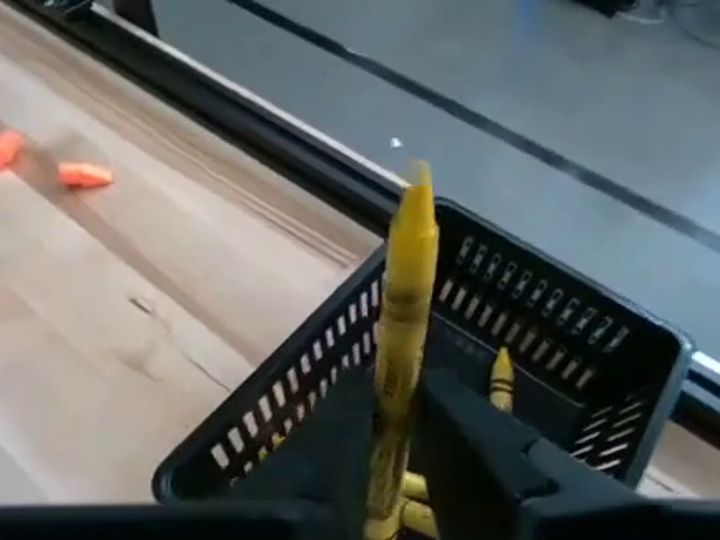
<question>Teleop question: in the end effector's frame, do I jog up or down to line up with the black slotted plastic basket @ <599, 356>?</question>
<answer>down</answer>
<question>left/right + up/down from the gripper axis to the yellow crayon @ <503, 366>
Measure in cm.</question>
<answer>5.5 centimetres to the right / 5.3 centimetres down</answer>
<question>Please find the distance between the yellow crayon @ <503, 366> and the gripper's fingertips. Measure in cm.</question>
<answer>13.6 centimetres</answer>
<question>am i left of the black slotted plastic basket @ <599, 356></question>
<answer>yep</answer>
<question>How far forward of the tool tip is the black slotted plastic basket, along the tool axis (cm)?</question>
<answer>9.4 centimetres</answer>
